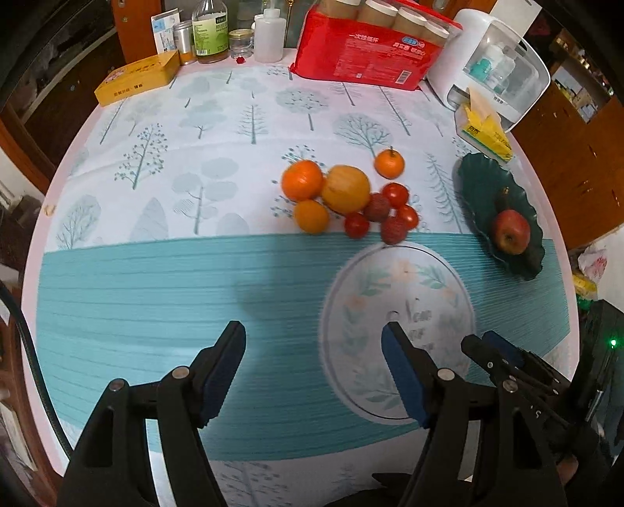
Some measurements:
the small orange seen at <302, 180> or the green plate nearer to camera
small orange
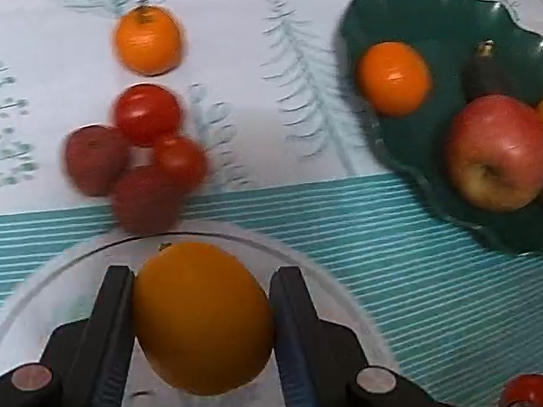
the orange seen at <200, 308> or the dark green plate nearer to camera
orange
